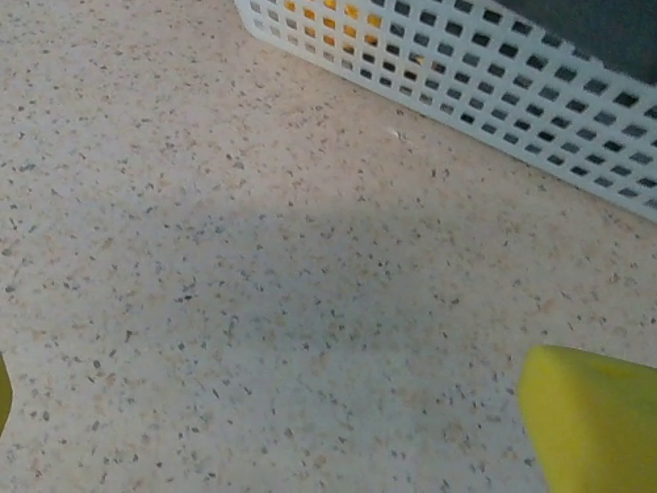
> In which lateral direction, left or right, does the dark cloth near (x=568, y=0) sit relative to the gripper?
right
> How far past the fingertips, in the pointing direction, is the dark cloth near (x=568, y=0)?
approx. 8.1 centimetres
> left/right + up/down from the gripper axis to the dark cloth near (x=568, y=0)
8.5 centimetres to the right, 5.5 centimetres up
